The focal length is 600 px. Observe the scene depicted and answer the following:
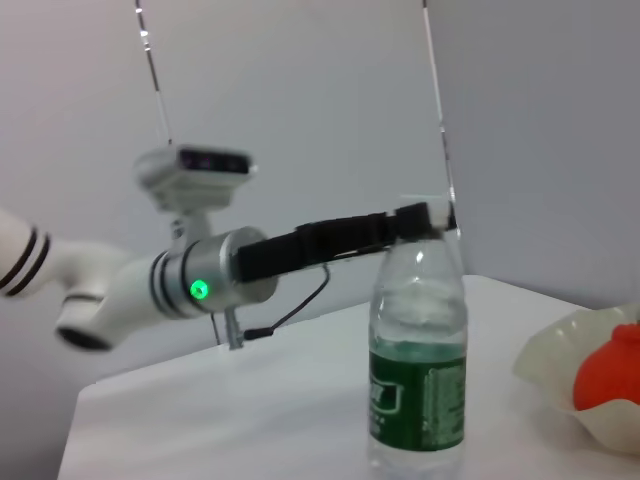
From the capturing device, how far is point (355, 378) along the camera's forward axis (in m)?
0.66

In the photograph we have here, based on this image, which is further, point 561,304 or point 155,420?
point 561,304

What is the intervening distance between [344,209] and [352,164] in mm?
67

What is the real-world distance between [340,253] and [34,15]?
0.56 meters

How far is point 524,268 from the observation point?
0.84m

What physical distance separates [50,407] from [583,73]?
767 millimetres

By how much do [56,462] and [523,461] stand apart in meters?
0.63

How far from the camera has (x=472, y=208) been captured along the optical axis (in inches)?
35.70

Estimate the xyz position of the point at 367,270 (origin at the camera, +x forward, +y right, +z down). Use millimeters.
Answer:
(920, 62, 44)

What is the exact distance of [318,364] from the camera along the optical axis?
2.374 ft

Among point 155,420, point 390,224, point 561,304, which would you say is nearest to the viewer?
point 390,224

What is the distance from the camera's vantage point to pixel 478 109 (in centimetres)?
83.2

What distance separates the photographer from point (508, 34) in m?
0.74

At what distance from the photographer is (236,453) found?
55.2 centimetres

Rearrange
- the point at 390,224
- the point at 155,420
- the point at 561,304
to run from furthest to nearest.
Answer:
1. the point at 561,304
2. the point at 155,420
3. the point at 390,224

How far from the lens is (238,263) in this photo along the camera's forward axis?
0.44 m

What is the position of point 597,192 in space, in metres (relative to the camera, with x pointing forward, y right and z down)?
(0.678, 0.300, -0.054)

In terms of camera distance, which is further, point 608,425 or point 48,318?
point 48,318

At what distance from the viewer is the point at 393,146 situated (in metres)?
0.90

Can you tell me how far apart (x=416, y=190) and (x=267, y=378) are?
378 millimetres

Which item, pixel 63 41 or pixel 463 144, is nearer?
pixel 63 41

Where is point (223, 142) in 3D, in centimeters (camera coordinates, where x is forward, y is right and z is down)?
(82.3, -14.0, -13.4)

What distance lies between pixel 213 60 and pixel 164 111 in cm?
9.3
